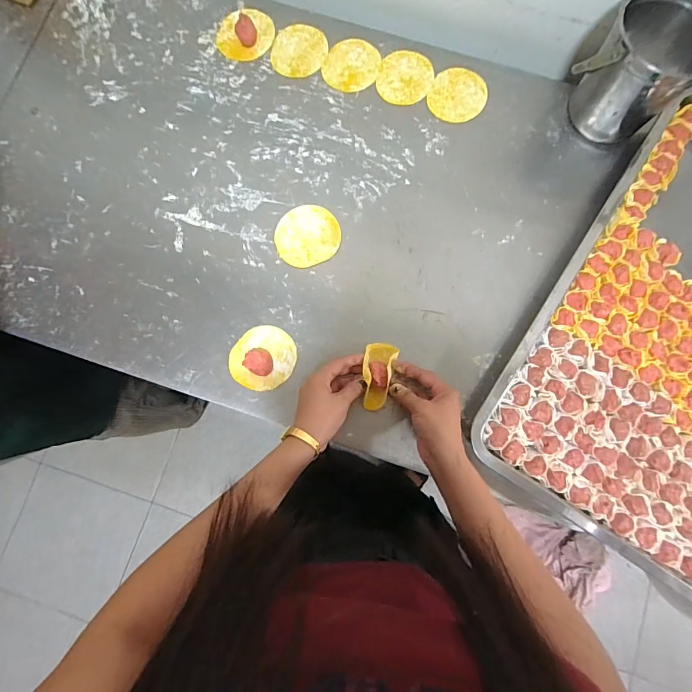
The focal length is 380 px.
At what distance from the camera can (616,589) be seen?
1.151 meters

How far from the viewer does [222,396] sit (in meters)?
0.504

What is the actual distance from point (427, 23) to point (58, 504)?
1.555m

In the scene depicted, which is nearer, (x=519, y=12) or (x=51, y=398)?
(x=519, y=12)

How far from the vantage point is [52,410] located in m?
0.683

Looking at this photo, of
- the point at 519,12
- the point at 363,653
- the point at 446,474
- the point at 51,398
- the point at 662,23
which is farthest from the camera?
the point at 51,398

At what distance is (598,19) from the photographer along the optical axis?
514mm

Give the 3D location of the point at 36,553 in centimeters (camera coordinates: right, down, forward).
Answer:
(-96.0, 64.2, 118.6)

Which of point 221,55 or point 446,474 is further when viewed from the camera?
point 221,55

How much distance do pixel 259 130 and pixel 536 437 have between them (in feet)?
1.844

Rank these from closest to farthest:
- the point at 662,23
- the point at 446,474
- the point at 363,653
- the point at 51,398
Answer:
1. the point at 363,653
2. the point at 446,474
3. the point at 662,23
4. the point at 51,398

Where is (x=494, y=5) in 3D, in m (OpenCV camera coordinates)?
(0.210, -0.479, 0.539)

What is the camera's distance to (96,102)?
562 mm

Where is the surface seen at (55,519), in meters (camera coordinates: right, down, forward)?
(-0.914, 0.544, 1.203)

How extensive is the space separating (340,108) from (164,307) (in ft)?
1.255

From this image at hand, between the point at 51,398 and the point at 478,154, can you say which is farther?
the point at 51,398

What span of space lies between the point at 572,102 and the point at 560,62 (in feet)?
0.261

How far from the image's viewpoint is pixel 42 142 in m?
0.551

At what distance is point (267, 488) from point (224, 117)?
1.716 feet

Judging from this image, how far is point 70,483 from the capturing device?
3.991 ft

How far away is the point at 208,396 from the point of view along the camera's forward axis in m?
0.506

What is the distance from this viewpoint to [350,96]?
1.854 feet

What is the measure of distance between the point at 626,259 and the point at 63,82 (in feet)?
2.713
